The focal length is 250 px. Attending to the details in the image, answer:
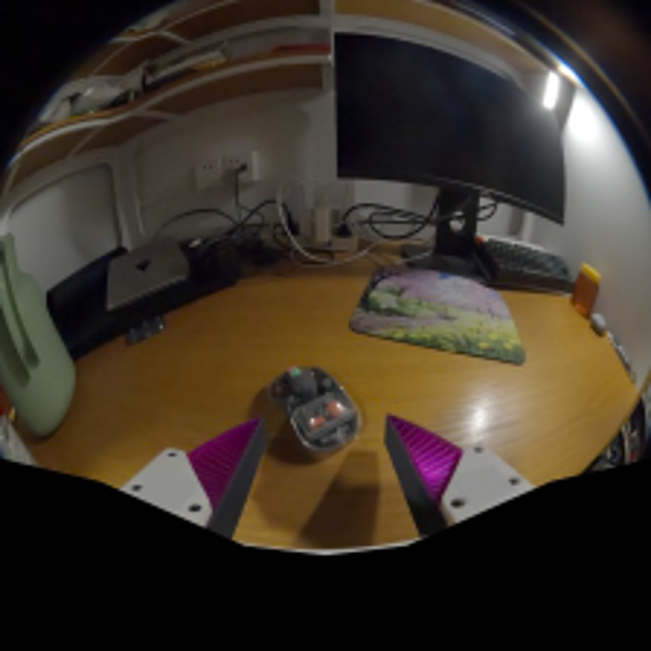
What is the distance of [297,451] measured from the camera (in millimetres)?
198

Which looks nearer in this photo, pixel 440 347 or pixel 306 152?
pixel 440 347

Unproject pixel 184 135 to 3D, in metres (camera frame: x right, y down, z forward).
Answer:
(-0.405, -0.542, 0.477)

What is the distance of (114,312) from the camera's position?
1.049 ft

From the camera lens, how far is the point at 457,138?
0.304m

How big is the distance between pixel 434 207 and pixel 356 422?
0.500m

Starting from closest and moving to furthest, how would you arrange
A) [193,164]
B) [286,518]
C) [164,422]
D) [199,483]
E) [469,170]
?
1. [199,483]
2. [286,518]
3. [164,422]
4. [469,170]
5. [193,164]

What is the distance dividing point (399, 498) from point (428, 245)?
58.3 centimetres

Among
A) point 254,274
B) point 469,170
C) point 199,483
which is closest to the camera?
point 199,483

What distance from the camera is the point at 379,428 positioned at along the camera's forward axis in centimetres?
21.7

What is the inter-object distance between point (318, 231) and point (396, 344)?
314mm

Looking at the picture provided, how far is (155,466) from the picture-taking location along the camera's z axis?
0.077 metres

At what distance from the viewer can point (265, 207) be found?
0.623 meters

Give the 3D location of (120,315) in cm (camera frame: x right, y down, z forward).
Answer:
(-34.3, -1.5, 32.0)

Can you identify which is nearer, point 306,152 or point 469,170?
point 469,170

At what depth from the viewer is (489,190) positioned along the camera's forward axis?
352mm

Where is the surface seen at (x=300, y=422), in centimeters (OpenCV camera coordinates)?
(-2.1, 8.0, 19.7)

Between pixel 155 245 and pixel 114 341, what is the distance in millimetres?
300

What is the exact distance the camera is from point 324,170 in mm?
567

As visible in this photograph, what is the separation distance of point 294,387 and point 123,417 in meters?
0.211

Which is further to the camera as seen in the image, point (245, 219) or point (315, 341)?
point (245, 219)

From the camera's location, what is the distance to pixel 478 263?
492 millimetres

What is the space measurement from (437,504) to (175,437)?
23.3cm
